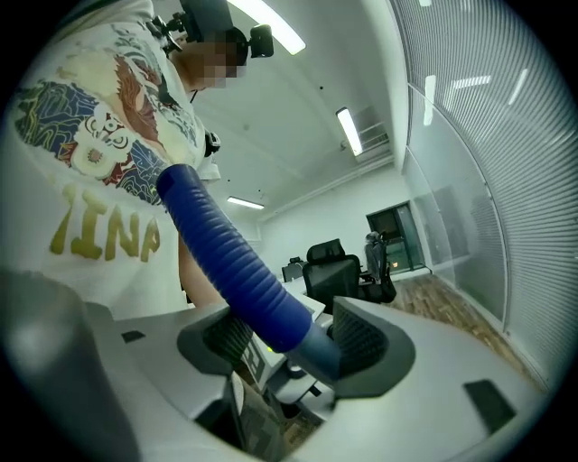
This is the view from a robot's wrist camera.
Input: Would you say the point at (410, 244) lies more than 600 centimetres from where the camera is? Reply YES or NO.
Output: NO.
